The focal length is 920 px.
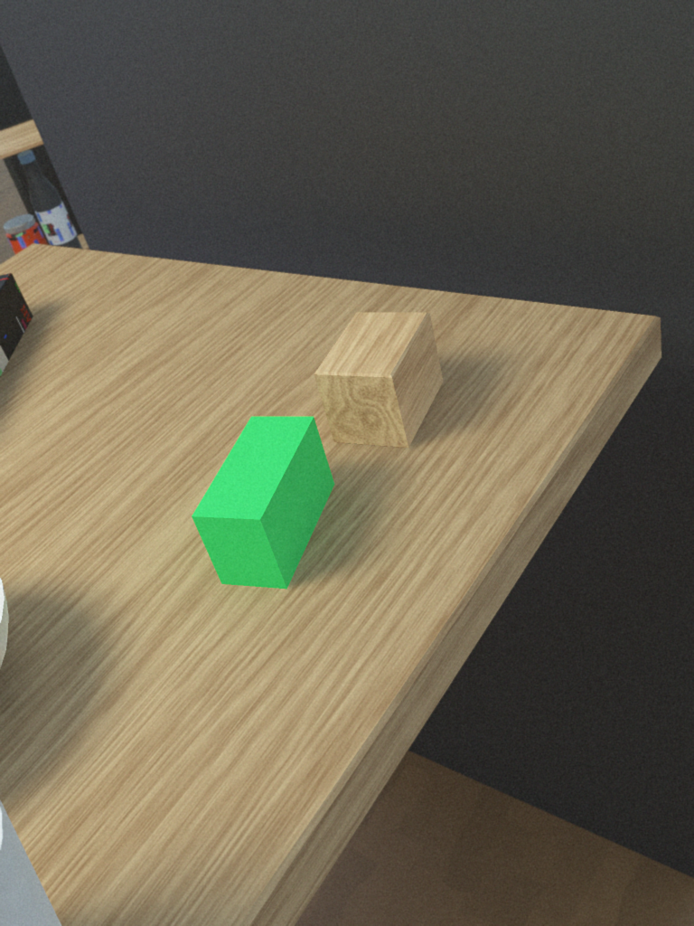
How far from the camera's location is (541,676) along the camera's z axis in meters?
0.90

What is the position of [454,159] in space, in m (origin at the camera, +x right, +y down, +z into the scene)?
(0.068, -0.193, 0.588)

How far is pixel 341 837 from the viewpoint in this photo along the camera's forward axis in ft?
1.09

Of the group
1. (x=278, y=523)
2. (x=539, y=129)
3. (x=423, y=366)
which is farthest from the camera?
(x=539, y=129)

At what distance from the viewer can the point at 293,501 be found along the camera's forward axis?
1.351 feet

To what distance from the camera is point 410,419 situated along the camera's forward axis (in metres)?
0.46

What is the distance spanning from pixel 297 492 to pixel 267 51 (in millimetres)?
352

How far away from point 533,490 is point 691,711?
1.590ft

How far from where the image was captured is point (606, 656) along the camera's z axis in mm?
824

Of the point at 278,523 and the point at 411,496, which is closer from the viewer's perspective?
the point at 278,523

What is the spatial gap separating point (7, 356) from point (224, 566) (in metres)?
0.32

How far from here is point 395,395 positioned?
1.460ft

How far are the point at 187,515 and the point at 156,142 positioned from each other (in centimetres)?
39.5

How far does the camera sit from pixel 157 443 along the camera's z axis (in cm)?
52.1

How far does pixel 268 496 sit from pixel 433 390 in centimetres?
13.6

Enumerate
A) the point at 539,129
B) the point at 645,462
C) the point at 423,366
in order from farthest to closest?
the point at 645,462
the point at 539,129
the point at 423,366

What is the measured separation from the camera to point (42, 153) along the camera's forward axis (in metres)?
2.39

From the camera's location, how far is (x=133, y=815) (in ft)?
1.10

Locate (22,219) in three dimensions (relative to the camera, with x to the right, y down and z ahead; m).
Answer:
(-0.698, -0.523, 1.985)

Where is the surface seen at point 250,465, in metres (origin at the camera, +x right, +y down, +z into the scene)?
(-0.043, 0.001, 0.413)

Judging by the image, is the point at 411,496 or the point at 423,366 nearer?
the point at 411,496

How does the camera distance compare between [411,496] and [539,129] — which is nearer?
[411,496]

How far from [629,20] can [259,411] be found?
0.926 feet
